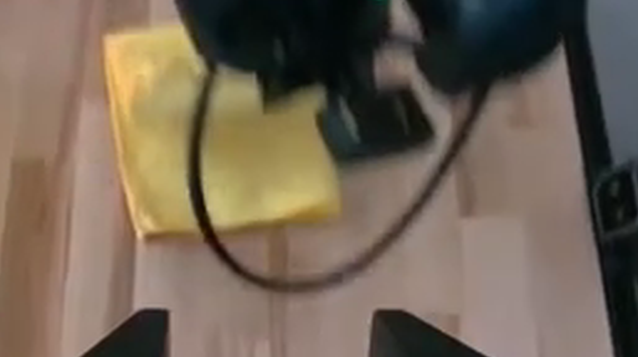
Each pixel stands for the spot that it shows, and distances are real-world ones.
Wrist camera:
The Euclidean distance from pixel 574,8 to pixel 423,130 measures 10.5 cm.
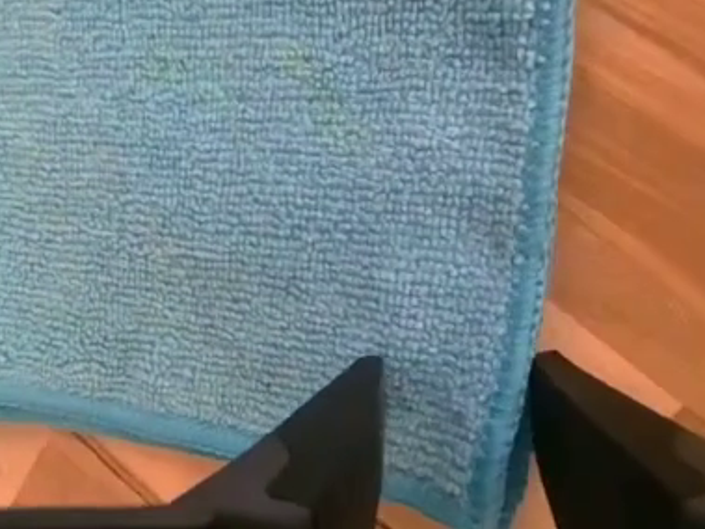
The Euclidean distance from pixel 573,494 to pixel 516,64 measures 6.9 cm.
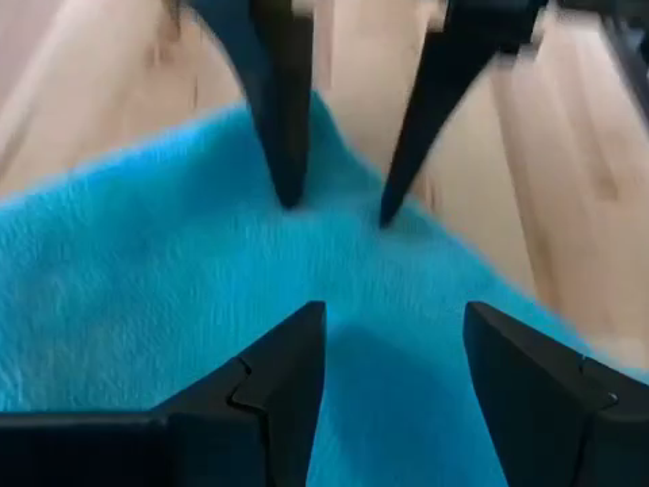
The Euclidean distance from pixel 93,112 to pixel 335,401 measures 15.7 cm.
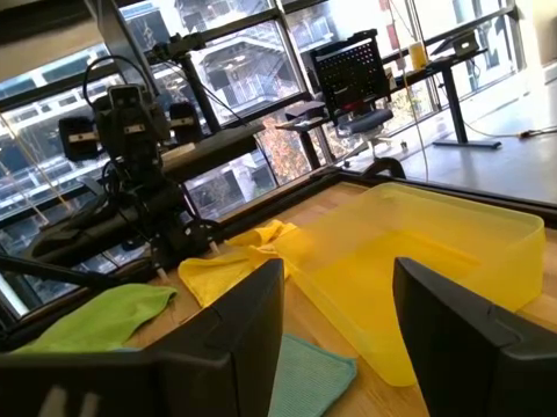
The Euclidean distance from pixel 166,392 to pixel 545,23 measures 467.7 cm.
